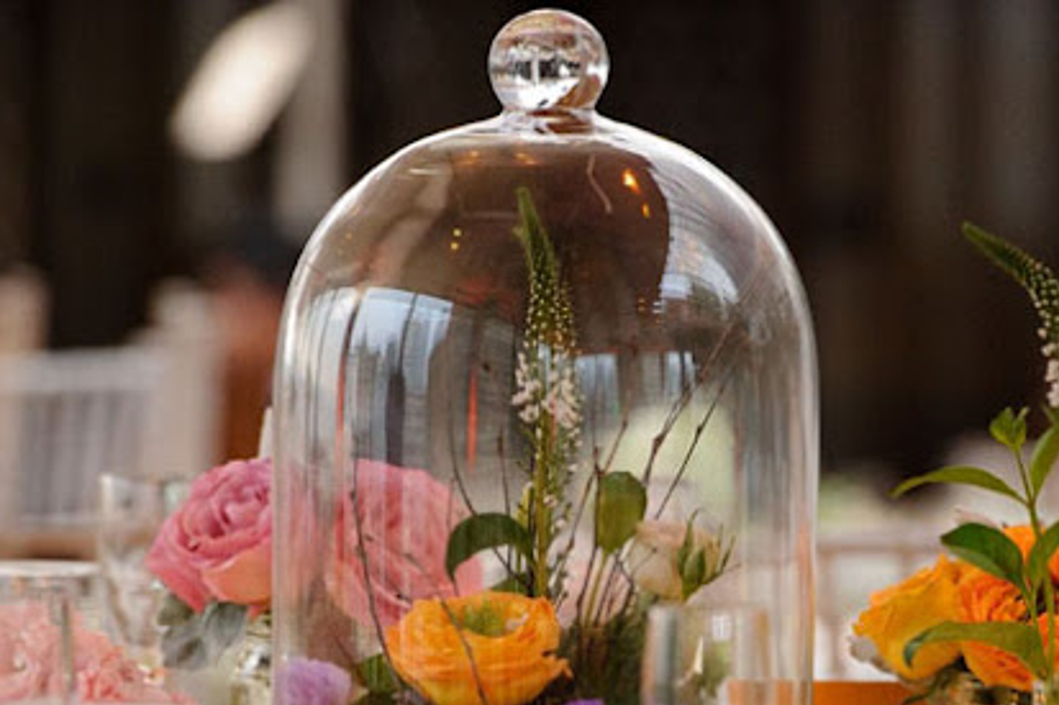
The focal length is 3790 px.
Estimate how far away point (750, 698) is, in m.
1.545
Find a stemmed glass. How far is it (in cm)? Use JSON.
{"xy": [129, 557], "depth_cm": 217.1}
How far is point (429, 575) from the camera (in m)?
1.740
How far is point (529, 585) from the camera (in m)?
1.698
